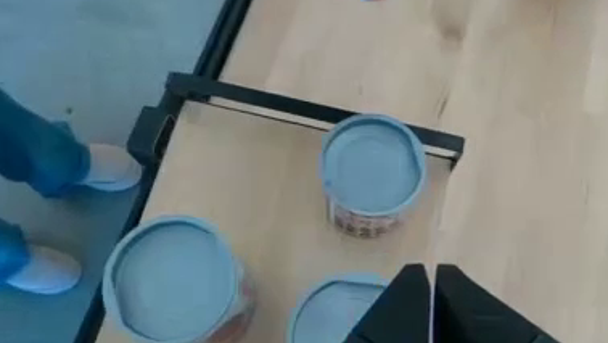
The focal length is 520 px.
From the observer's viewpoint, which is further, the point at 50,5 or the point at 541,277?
the point at 50,5

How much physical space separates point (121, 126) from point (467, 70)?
109.4 centimetres

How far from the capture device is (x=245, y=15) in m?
0.600

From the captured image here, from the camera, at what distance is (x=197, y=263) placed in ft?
0.897

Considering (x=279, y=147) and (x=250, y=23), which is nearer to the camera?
(x=279, y=147)

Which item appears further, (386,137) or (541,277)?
(541,277)

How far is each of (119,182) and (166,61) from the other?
0.359 m

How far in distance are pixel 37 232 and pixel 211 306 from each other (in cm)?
124.7

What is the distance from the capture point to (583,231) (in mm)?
486

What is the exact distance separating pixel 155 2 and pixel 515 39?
48.74 inches

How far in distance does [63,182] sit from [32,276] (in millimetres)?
219

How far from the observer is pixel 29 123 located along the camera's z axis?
3.809ft

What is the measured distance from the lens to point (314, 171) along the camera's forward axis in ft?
1.206

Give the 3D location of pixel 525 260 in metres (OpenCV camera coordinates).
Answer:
(0.215, 0.086, 0.479)

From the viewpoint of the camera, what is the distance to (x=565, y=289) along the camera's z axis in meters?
0.466

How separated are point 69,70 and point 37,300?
61.4cm

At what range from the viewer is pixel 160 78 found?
4.864ft

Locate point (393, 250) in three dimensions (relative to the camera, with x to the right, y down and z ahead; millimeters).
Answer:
(61, 53, 343)

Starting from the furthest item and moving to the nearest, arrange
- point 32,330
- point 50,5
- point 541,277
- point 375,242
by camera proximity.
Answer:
point 50,5 > point 32,330 > point 541,277 > point 375,242

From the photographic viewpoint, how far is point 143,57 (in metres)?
1.510

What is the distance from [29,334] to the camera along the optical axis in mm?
1272

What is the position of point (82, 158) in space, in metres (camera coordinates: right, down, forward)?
(-0.513, -0.027, 1.302)

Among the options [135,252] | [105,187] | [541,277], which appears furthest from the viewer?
[105,187]
